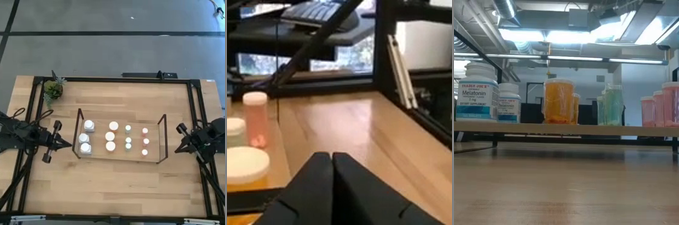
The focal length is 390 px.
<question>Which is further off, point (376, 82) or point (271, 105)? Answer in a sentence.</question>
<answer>That would be point (376, 82).</answer>
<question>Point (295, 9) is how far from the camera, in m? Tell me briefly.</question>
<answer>About 1.234 m.</answer>
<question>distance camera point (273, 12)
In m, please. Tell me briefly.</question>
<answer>Depth: 1.232 m.</answer>
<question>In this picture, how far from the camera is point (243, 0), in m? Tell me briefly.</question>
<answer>Somewhere near 0.535 m.</answer>
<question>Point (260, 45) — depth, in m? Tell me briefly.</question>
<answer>Somewhere near 1.086 m.</answer>
